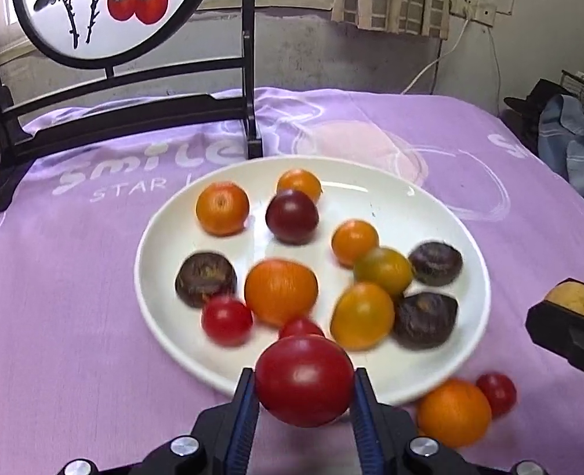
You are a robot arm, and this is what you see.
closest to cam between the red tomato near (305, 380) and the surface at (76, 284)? red tomato near (305, 380)
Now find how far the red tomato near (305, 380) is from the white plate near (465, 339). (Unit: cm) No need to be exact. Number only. 14
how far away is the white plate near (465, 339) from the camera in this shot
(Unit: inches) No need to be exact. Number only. 8
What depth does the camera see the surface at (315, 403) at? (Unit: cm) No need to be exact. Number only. 10
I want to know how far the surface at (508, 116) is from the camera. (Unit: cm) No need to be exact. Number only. 114
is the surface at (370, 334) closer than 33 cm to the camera Yes
